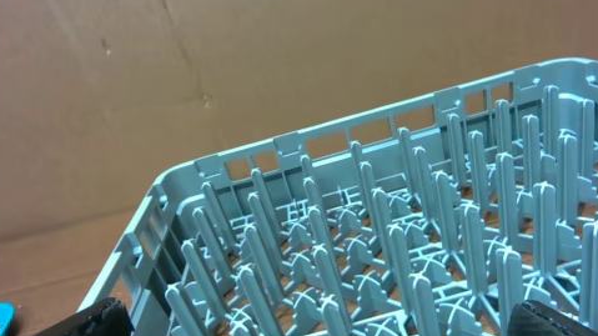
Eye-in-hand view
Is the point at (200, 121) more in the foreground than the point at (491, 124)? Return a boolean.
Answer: false
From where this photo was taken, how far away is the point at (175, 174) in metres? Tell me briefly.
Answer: Roughly 0.460 metres from the viewpoint.
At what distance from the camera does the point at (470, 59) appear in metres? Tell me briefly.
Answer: 0.563 metres.
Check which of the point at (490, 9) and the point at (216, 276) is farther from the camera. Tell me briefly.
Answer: The point at (490, 9), by depth.
